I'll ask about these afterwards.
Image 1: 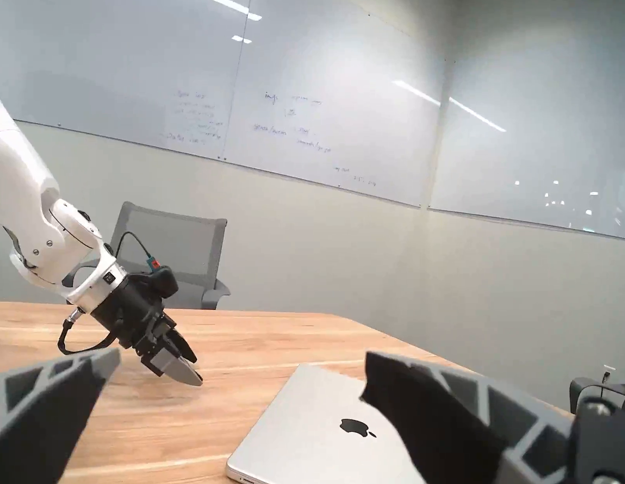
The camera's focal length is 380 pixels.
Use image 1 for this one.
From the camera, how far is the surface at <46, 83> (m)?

1.56

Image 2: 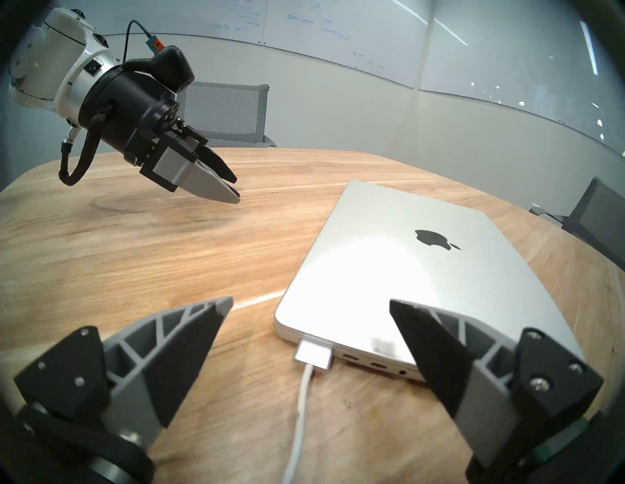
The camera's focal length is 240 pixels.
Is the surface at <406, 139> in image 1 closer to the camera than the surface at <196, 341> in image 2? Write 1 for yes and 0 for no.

0

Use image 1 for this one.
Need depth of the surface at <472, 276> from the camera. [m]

2.87

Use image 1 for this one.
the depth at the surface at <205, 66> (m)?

2.02

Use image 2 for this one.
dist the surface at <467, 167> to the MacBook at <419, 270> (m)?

2.59

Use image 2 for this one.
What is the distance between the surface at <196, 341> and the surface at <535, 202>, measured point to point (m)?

2.60

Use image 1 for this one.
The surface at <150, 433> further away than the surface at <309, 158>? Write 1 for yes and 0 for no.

0

